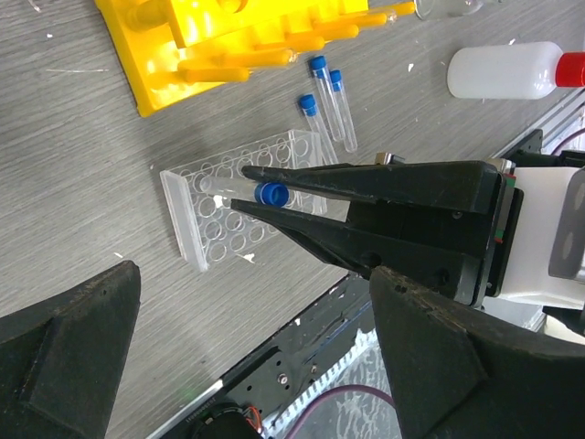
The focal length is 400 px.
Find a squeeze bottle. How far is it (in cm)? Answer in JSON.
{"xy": [520, 70], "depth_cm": 42.0}
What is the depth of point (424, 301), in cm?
10.3
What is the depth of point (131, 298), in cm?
13.8
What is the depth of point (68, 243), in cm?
27.0
